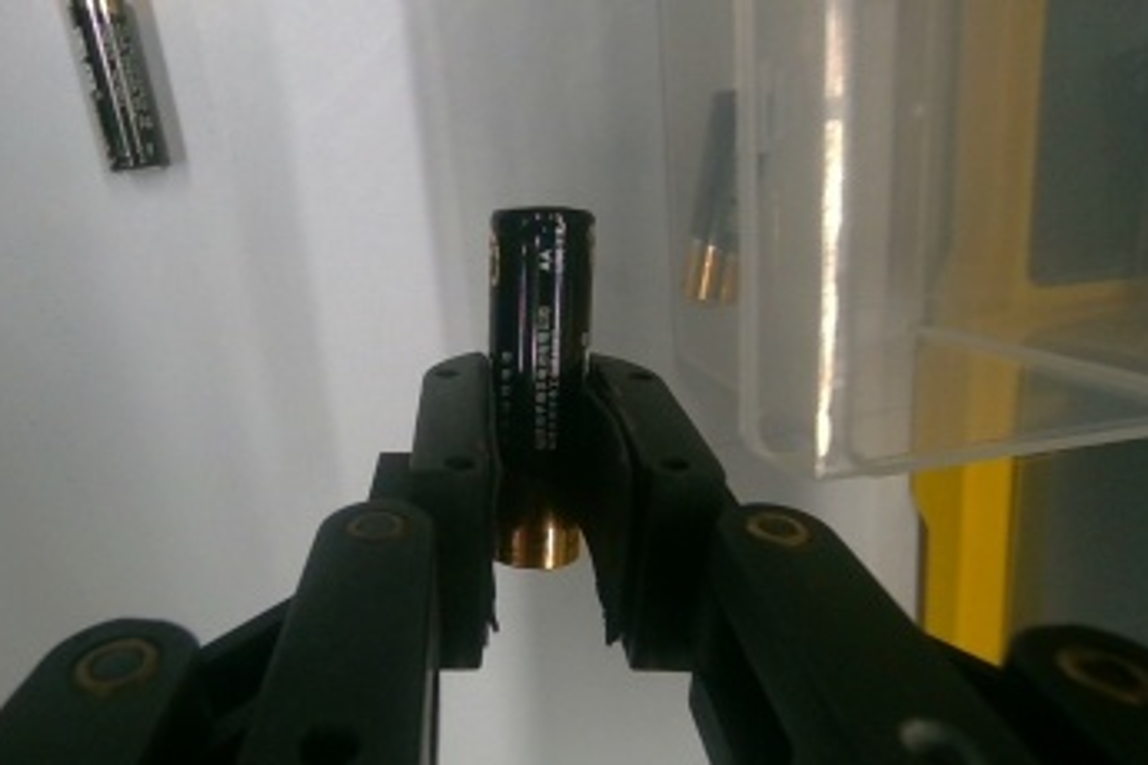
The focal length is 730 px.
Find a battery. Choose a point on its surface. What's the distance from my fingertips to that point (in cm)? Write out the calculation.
Where the fingertips would meet: pixel (535, 441), depth ≈ 11.2 cm
Battery: pixel (108, 81), depth ≈ 16.5 cm
Ahead = object depth − fingertip depth = 16.5 − 11.2 = 5.3 cm
Right of the fingertips ≈ -9.4 cm
Down from the fingertips ≈ -8.0 cm
Total distance = √(ahead² + right² + down²) = √(5.3² + (-9.4)² + (-8.0)²) = 13.4 cm
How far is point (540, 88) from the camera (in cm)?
19.1
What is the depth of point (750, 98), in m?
0.20
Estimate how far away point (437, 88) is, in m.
0.19
